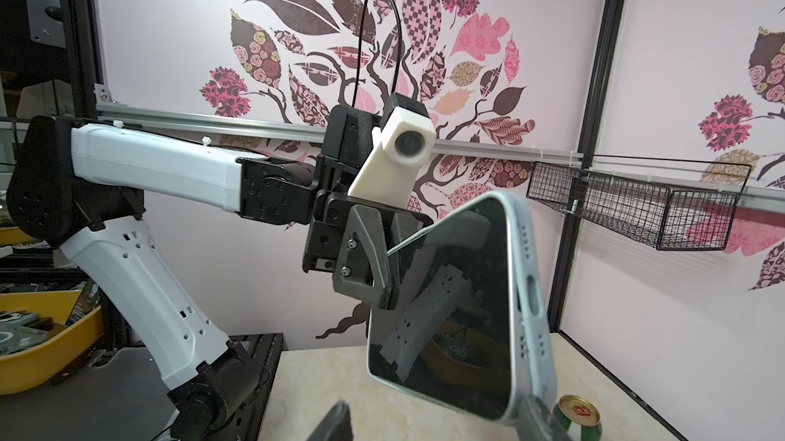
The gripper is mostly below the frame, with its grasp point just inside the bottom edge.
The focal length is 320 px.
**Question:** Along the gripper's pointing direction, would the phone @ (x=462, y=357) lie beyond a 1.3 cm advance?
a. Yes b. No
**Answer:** a

